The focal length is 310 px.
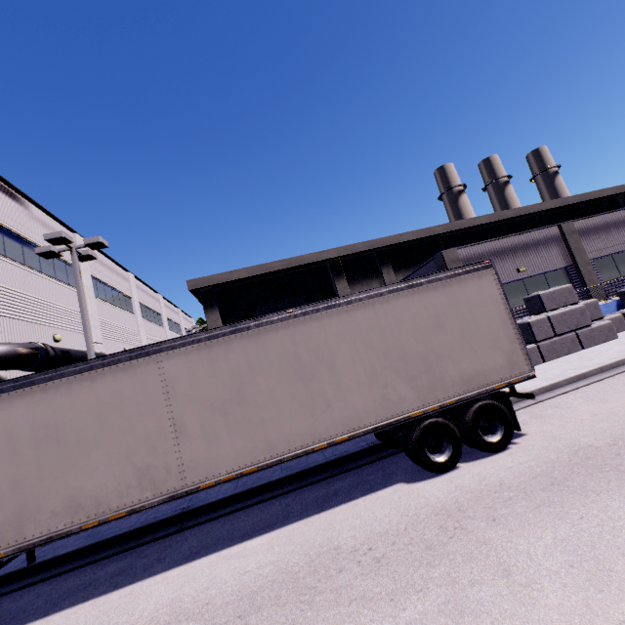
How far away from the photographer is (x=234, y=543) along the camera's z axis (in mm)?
5957

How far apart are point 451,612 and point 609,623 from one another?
1.33m

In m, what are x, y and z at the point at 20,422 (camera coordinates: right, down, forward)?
(-5.13, 1.93, 5.48)

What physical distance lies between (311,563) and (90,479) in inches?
159

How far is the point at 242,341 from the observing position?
6.27m

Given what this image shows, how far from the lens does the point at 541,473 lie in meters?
5.37

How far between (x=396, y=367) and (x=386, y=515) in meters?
2.68

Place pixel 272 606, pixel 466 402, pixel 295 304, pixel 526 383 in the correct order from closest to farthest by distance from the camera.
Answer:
pixel 272 606
pixel 466 402
pixel 526 383
pixel 295 304

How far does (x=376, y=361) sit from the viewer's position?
258 inches

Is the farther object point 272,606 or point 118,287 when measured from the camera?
point 118,287

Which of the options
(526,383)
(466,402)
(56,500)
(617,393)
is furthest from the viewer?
(526,383)

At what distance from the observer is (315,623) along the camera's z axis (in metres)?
3.61

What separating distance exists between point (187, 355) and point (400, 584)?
4.86 m

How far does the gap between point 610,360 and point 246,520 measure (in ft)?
39.3

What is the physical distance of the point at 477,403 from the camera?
6680 millimetres

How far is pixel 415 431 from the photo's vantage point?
6.42 m

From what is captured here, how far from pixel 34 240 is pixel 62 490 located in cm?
1654

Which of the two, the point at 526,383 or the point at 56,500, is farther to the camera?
the point at 526,383

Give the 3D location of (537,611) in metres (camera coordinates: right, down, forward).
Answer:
(2.17, 2.89, 3.02)

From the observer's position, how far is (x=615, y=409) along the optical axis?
23.1ft

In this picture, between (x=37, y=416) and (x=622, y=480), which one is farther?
(x=37, y=416)

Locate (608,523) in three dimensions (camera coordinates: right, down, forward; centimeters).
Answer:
(364, 260, 384)

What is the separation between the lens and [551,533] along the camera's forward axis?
3.95 metres
